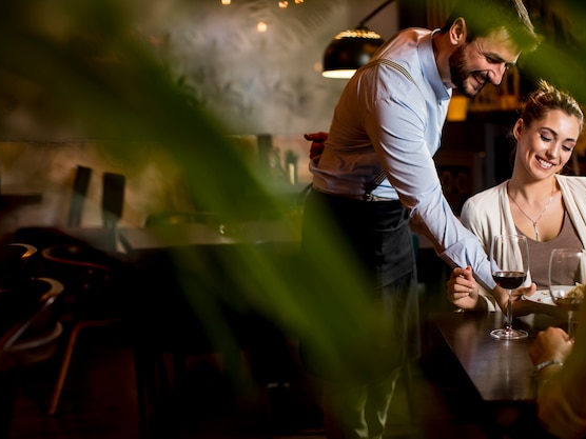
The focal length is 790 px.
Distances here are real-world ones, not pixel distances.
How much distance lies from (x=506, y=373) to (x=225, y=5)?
1.06 metres

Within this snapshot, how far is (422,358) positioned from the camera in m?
3.73

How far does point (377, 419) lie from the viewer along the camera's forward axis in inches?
91.6

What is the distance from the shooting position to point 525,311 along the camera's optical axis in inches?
63.0

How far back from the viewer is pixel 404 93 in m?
1.76

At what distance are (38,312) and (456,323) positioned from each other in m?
0.90

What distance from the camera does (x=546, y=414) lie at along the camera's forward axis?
1.00m

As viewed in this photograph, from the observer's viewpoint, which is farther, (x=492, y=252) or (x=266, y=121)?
(x=492, y=252)

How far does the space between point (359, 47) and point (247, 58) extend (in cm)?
181

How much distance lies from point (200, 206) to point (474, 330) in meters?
1.48

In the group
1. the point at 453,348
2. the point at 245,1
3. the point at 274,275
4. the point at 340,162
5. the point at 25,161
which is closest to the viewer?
the point at 274,275

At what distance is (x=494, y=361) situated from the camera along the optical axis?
1370mm

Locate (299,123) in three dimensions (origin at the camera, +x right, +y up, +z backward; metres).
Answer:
(0.06, 0.78, -6.41)

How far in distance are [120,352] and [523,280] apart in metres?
3.14

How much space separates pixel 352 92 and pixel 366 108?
0.10m

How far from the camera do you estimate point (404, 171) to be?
1.76 metres

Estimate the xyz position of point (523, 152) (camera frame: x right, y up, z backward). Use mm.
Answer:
(644, 189, -2206)

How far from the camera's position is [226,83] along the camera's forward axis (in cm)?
26

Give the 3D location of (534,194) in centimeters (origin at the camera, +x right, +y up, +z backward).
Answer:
(67, 7, -219)

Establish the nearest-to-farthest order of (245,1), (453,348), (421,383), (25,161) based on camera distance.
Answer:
(25,161) < (245,1) < (453,348) < (421,383)

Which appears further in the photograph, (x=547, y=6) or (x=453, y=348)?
(x=453, y=348)

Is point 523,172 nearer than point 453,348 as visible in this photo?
No

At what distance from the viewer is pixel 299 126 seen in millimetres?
6415
